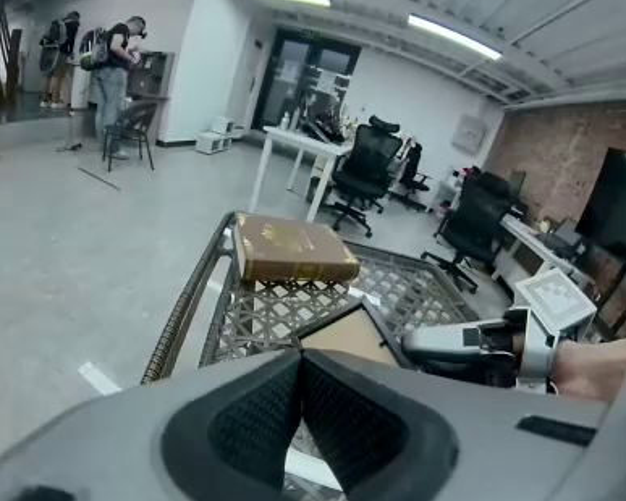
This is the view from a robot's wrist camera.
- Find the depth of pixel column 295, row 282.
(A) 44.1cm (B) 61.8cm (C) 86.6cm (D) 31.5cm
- A
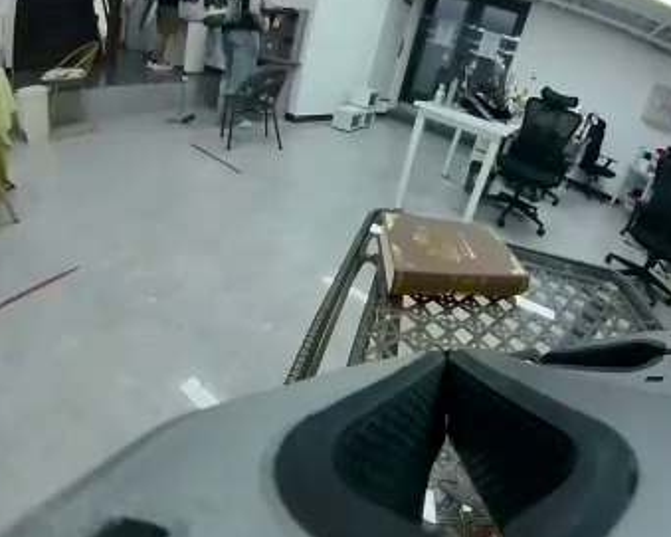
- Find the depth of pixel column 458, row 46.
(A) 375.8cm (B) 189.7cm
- A
